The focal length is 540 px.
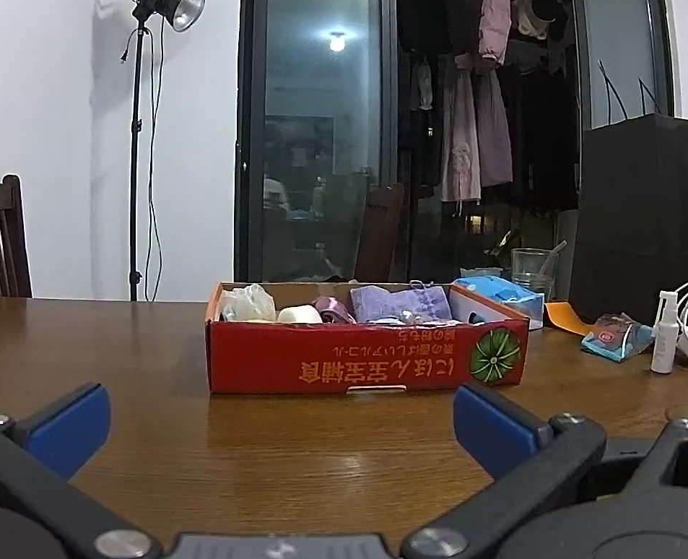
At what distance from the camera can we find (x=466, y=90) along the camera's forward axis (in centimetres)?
323.6

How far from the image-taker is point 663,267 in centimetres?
65.6

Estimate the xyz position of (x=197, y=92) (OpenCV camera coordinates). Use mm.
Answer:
(-560, -728, 1952)

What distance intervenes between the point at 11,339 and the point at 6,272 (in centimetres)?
62.7

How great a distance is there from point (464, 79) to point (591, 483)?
3471 millimetres

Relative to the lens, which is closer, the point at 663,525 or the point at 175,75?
the point at 663,525

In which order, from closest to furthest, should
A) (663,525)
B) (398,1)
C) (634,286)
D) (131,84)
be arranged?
(663,525), (634,286), (131,84), (398,1)

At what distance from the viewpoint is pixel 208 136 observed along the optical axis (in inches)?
78.29

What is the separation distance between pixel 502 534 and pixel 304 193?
2.238m

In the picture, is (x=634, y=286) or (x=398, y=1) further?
(x=398, y=1)

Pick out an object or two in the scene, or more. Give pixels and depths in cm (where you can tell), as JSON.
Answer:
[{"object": "pink ribbon", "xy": [333, 311]}, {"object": "pale crumpled bag", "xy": [247, 304], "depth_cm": 56.8}, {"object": "red cardboard box", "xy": [359, 362], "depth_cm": 49.5}, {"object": "purple cloth", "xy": [398, 304]}, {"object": "wooden table", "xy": [70, 351], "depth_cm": 56.4}]

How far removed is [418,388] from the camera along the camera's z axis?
0.513 metres

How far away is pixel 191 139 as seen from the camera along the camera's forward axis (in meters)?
1.974

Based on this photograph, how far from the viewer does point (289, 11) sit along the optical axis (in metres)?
2.092

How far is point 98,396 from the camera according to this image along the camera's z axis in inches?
5.04

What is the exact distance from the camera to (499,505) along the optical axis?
0.235 ft

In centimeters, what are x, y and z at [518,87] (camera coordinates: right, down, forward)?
(119.9, -126.9, 333.9)

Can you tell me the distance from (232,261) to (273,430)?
1720mm
